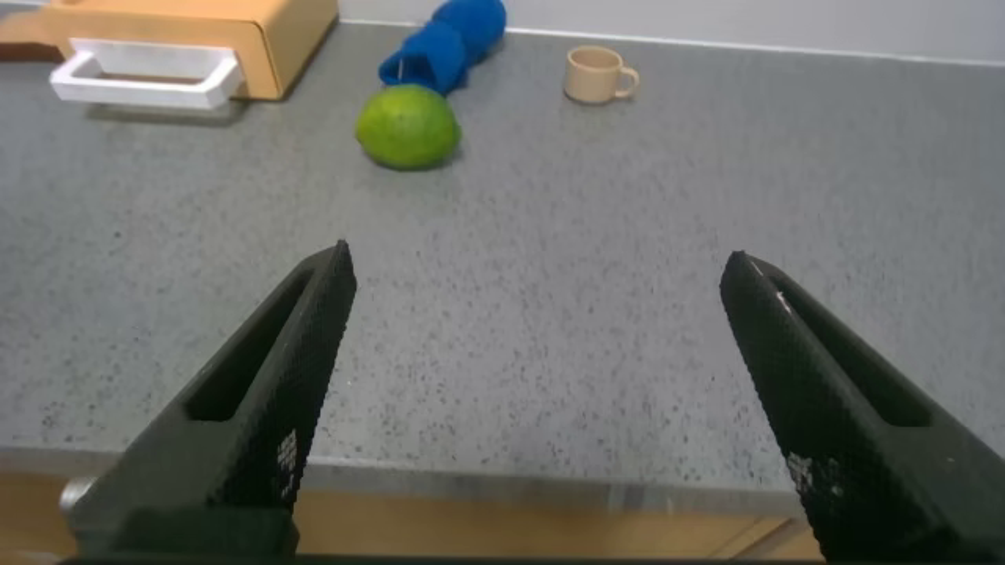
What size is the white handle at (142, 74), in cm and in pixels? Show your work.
Physical size ≈ 15.2 cm
Endpoints: (59, 69), (242, 80)
Apparent size = √((242 - 59)² + (80 - 69)²) = 183 px
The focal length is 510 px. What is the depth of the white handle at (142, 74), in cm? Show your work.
Distance = focal length · physical size / apparent size = 510 · 15.2 / 183 = 42.4 cm
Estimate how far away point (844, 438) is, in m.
0.078
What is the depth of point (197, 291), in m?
0.335
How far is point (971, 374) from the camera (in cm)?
31.1
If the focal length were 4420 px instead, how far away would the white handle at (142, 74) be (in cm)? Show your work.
Distance = focal length · physical size / apparent size = 4420 · 15.2 / 183 = 367.1 cm
